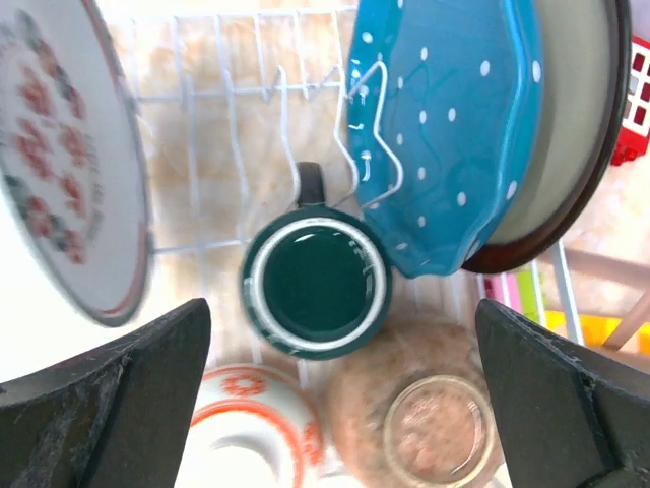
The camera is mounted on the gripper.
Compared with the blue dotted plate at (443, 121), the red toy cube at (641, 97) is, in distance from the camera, farther.
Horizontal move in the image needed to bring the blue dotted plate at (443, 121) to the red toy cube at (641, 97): right.
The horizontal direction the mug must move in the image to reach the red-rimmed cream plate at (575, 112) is right.
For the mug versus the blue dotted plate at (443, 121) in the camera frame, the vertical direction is down.
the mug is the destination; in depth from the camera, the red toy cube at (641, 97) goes closer
